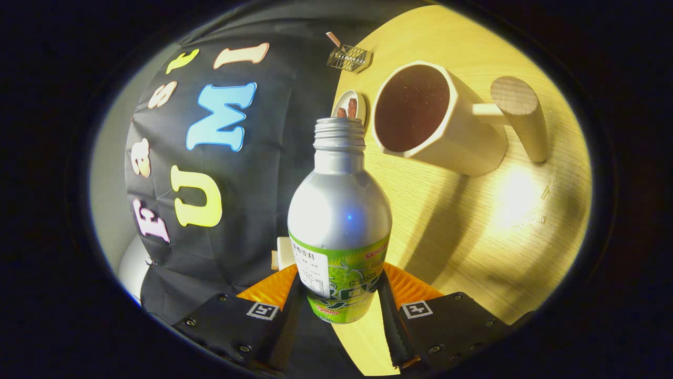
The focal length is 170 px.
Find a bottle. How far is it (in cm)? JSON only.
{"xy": [339, 216], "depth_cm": 8.1}
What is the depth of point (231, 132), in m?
0.562
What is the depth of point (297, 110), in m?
0.621
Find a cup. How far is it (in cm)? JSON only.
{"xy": [412, 124], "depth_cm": 13.7}
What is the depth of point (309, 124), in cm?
65.4
